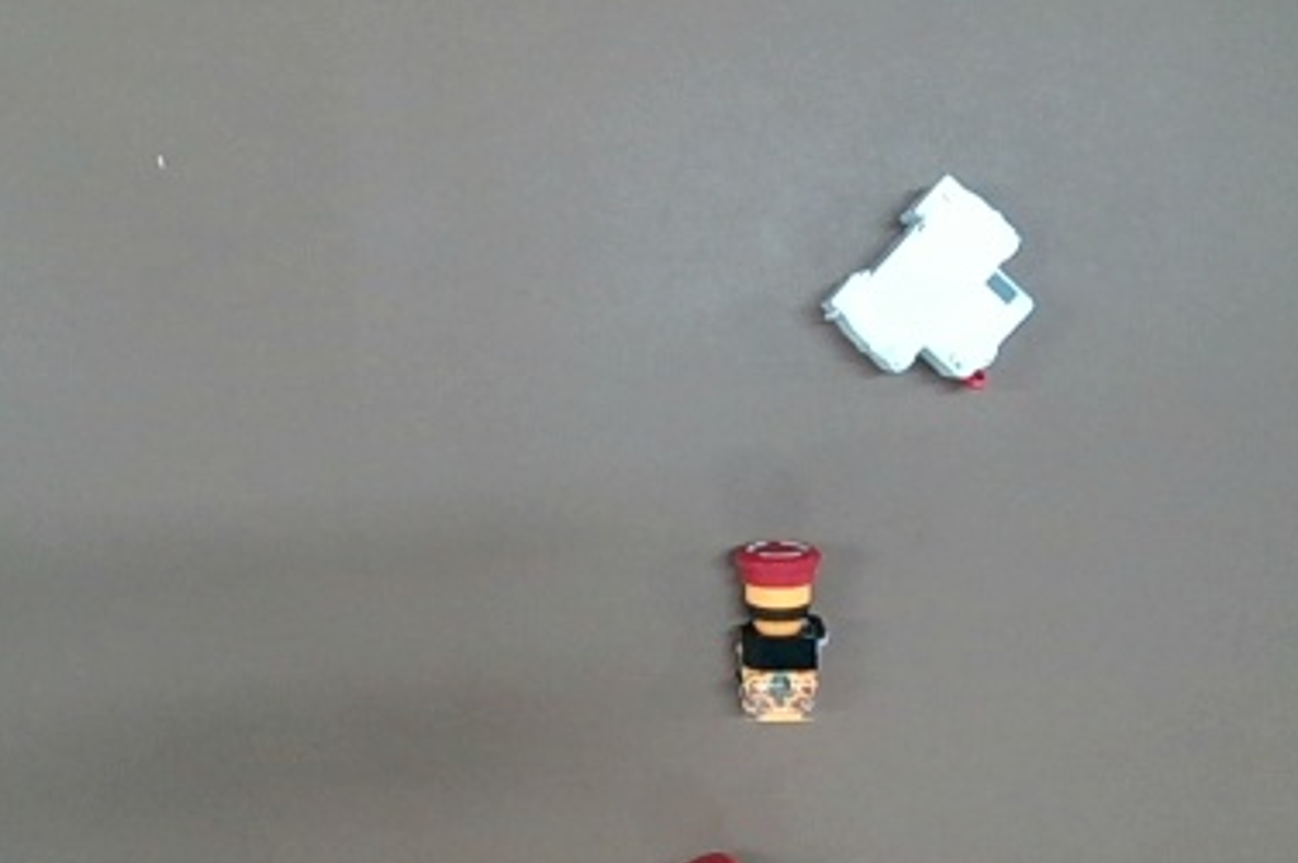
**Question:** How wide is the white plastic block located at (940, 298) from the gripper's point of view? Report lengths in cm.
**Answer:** around 8.1 centimeters

